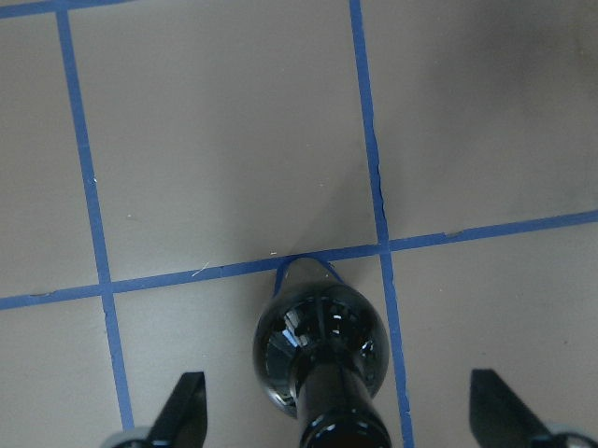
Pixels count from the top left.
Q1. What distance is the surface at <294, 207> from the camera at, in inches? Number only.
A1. 14.7

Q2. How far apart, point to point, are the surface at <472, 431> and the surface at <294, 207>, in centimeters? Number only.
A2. 25.0

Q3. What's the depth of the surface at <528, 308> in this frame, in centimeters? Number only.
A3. 38.4

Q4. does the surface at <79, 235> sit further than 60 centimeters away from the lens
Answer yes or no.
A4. No.

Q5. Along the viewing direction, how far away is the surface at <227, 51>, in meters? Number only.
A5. 0.364

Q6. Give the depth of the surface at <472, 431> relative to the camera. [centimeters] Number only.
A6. 14.7

